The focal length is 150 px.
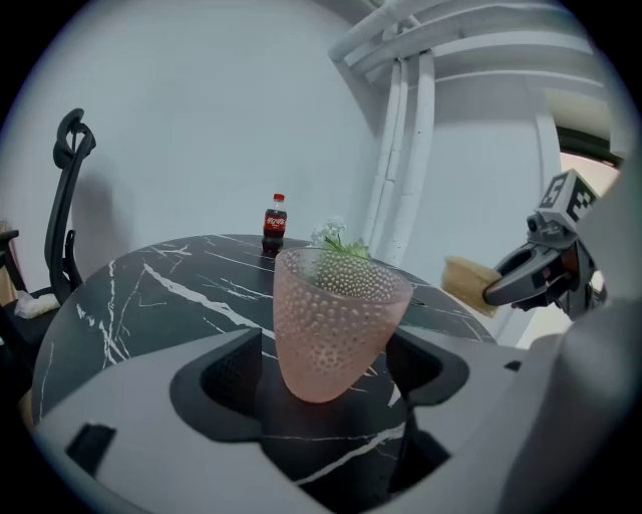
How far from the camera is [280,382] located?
3.71 inches

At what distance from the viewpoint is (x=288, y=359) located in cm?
7.0

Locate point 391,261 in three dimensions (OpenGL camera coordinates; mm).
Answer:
(305, -28, -635)

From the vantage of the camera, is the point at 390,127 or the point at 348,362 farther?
the point at 390,127

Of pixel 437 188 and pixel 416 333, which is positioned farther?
pixel 437 188

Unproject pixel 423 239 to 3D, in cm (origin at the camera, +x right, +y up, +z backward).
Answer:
(54.9, 8.6, -73.2)

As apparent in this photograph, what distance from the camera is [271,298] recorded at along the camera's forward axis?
204 mm

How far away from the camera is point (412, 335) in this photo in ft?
0.199

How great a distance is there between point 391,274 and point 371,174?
1187mm

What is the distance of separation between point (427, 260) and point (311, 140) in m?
0.941

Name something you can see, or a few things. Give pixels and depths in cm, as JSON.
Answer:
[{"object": "cup", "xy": [336, 321], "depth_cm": 5.4}]

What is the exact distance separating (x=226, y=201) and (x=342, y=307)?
80.8 cm

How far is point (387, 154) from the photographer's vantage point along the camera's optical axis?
0.648 metres

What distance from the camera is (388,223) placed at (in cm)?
67.2

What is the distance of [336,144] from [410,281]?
91.2 centimetres

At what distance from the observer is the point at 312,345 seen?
6.0 centimetres

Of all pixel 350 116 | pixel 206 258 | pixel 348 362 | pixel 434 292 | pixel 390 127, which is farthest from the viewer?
pixel 350 116

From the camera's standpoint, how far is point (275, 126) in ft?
2.079
